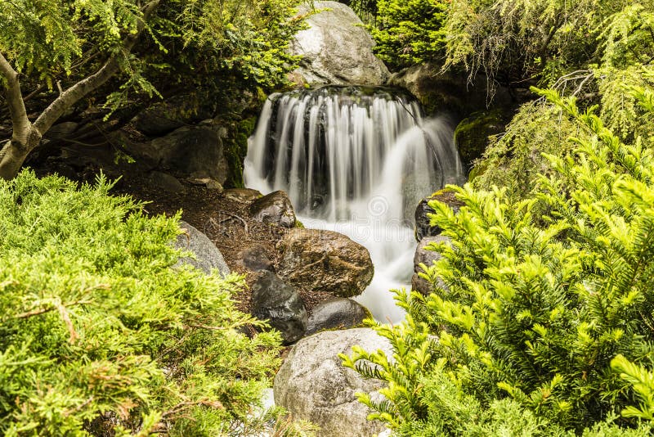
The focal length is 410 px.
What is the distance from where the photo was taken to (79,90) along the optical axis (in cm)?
409

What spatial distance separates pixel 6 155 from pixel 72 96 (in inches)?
32.3

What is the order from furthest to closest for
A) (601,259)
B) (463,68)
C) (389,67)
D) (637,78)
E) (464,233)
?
1. (389,67)
2. (463,68)
3. (637,78)
4. (464,233)
5. (601,259)

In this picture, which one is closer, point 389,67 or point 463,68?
point 463,68

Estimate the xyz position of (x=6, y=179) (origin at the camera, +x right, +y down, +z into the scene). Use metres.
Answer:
(-3.01, -0.37, 3.84)

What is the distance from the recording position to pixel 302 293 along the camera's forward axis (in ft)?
22.5

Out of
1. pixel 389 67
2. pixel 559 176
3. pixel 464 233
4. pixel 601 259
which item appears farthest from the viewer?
pixel 389 67

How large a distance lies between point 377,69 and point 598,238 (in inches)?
569

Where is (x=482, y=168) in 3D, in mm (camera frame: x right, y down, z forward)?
(3154, -1018, 8258)

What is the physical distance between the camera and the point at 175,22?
5039mm

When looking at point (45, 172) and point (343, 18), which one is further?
point (343, 18)

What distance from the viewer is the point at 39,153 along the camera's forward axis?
6.46m

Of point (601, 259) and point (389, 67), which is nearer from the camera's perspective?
point (601, 259)

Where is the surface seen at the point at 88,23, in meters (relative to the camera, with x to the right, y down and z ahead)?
(-2.94, -2.40, 5.03)

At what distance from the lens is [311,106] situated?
10500 millimetres

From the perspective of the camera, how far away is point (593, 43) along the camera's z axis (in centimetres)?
623

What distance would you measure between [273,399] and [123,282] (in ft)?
11.5

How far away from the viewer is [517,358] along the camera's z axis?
4.24 ft

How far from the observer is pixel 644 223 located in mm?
1035

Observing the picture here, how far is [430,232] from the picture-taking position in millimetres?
8016

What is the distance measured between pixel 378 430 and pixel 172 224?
7.61ft

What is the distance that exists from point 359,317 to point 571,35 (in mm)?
5248

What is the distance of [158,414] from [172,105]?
845 cm
